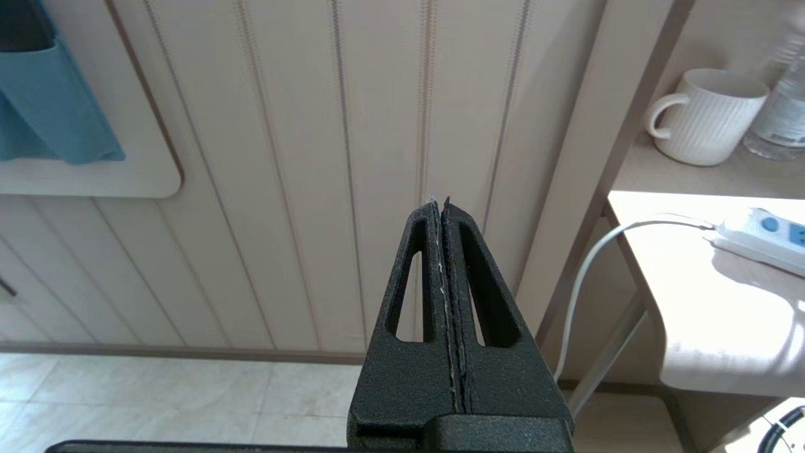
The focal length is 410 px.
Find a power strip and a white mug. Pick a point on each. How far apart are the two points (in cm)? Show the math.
Power strip: pixel (761, 236), depth ≈ 41.2 cm
White mug: pixel (719, 98), depth ≈ 49.3 cm
Offset in the image plane ≈ 17.1 cm
Depth offset = 49.3 - 41.2 = 8.1 cm
Total distance = √(offset in the image plane² + depth offset²) = √(17.1² + 8.1²) = 18.9 cm
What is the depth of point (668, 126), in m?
0.55
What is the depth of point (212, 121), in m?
0.56
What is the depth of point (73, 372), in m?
1.04
